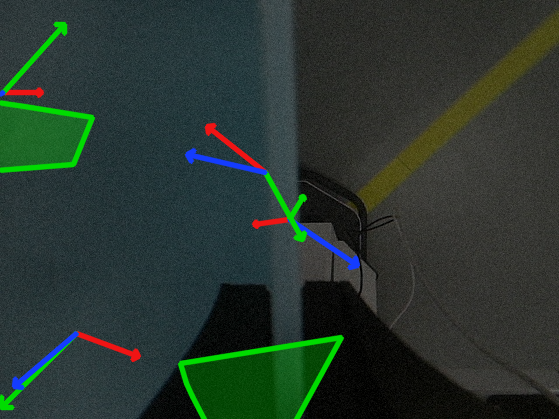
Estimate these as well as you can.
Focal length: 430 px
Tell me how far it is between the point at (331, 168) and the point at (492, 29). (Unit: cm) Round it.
47 cm
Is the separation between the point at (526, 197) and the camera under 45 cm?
no
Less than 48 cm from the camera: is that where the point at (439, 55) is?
no
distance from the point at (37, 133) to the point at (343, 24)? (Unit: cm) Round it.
96 cm
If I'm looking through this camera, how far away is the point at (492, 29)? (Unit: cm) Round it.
97 cm
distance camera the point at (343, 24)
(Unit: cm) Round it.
103 cm
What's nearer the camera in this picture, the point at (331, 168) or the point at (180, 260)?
the point at (180, 260)
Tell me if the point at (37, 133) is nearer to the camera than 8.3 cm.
no
